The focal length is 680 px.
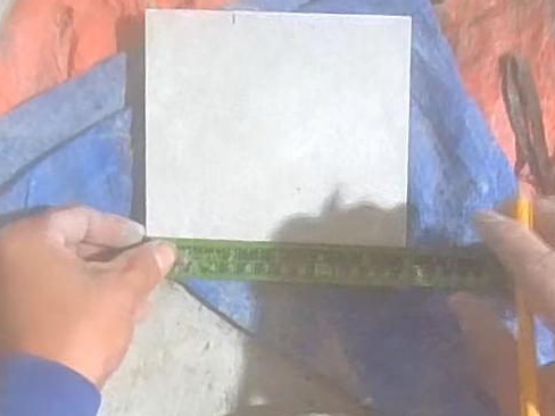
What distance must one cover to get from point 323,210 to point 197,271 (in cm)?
7.8

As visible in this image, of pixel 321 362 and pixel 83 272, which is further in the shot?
pixel 321 362

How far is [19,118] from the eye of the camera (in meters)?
0.376

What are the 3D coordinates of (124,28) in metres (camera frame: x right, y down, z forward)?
(-0.086, -0.101, 0.378)

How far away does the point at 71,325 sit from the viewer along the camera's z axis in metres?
0.291

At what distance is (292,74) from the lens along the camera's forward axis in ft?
1.227

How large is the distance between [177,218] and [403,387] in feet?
0.532

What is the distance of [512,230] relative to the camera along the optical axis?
294 millimetres

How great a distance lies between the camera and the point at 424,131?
0.393m

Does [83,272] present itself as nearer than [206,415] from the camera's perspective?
Yes

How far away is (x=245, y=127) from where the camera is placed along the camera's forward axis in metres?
0.376

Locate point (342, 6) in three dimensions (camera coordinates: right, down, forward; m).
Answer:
(0.037, -0.114, 0.382)

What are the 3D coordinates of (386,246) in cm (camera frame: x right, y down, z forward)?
(6.2, 2.2, 38.8)

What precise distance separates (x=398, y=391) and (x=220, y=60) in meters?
0.214

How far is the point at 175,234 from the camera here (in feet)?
1.231

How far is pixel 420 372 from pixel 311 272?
0.284 ft

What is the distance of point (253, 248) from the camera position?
1.250ft

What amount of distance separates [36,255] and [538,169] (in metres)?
0.281

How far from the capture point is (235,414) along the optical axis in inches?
15.79

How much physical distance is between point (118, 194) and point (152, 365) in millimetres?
103
